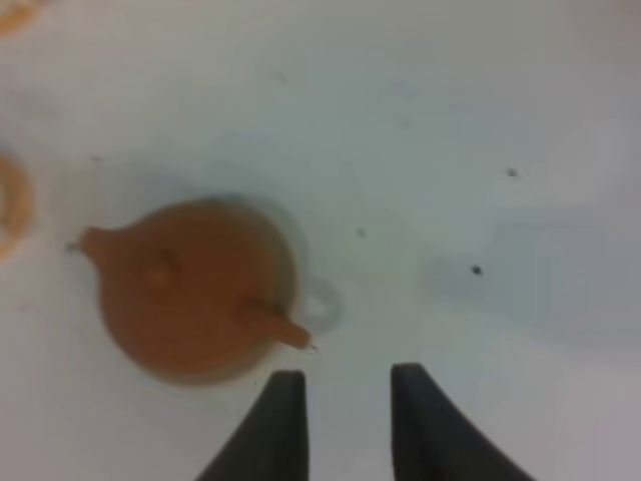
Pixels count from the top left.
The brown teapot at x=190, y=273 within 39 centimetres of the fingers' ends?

Yes

